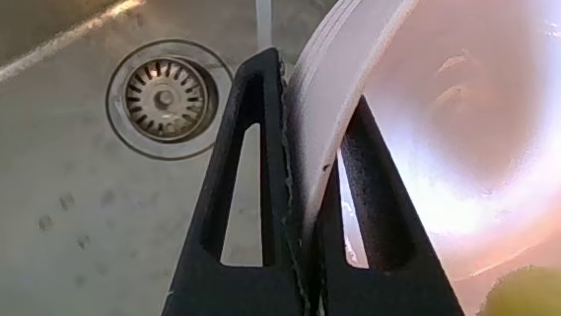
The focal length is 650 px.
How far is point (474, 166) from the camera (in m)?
0.164
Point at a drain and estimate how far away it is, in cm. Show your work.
Pixel: (172, 75)
Edge pixels: (148, 156), (182, 40)
Apparent span = sqrt((182 - 148)^2 + (156 - 40)^2) = 121 px
Actual span ≈ 11.5 cm
Depth = focal length * actual span / apparent span = 650 * 11.5 / 121 = 61.8 cm
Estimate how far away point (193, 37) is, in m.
0.606
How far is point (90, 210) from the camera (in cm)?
53.6
